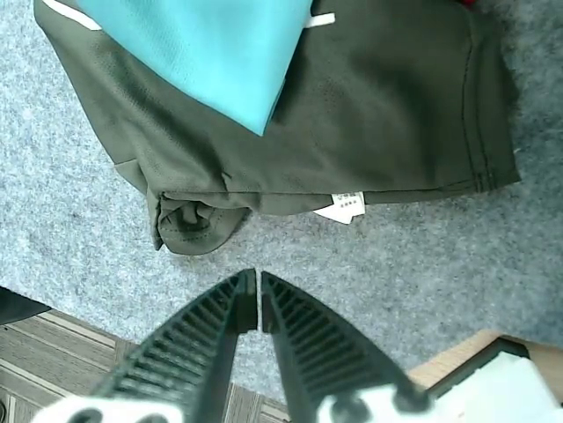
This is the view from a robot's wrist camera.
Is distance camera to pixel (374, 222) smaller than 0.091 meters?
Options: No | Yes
No
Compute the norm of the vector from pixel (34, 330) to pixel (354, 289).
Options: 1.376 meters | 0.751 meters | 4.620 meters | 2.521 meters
1.376 meters
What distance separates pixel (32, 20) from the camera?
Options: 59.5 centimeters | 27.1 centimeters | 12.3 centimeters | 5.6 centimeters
27.1 centimeters
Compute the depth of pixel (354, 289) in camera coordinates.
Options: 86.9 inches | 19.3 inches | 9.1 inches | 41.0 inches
9.1 inches
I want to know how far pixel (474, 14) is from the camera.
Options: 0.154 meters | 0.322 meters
0.154 meters
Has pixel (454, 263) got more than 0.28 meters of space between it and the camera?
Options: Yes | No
No
